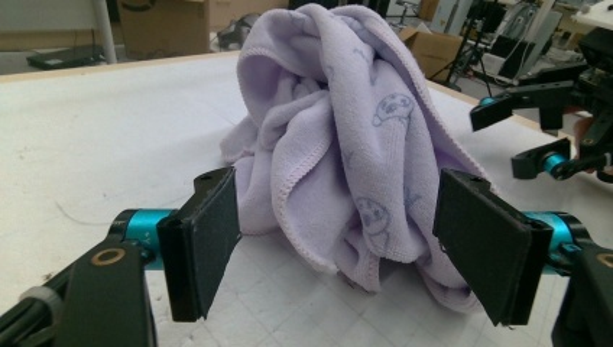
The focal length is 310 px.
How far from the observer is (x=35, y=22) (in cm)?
144.6

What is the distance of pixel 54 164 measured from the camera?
20.9 centimetres

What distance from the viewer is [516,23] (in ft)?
9.745

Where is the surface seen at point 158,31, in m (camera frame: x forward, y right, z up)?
(2.011, -0.958, 0.920)

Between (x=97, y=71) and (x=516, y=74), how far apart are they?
3.556 m

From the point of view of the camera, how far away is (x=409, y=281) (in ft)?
0.583

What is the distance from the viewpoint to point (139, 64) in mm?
403

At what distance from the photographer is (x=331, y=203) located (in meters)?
0.154

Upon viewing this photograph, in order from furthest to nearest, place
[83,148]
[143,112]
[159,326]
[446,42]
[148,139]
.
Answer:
[446,42] > [143,112] > [148,139] > [83,148] > [159,326]

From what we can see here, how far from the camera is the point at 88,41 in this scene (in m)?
1.897

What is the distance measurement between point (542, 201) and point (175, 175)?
30.1cm

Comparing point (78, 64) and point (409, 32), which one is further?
point (409, 32)

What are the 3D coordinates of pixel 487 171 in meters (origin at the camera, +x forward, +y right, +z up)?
(0.298, 0.173, 0.002)

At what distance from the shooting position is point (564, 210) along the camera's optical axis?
264mm

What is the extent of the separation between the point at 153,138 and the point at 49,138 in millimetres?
71

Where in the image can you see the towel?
[340,145]

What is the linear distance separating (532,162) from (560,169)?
1.7cm

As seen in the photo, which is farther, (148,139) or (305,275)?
(148,139)
